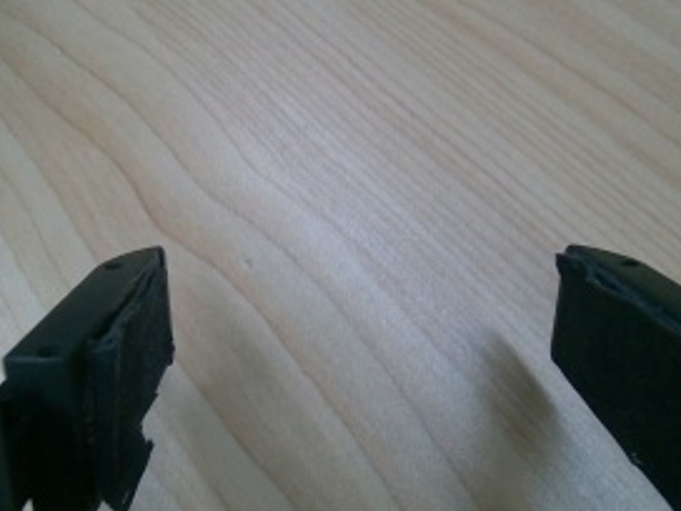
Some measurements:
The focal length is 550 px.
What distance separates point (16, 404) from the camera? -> 0.061 m or so.
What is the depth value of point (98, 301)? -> The depth is 0.072 m.
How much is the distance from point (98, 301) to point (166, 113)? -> The distance is about 0.083 m.
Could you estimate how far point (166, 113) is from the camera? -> Approximately 0.141 m.
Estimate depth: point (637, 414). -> Point (637, 414) sits about 0.077 m away.
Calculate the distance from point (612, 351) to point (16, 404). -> About 0.079 m apart.
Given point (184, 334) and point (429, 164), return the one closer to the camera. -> Point (184, 334).
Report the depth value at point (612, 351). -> Looks like 0.081 m.
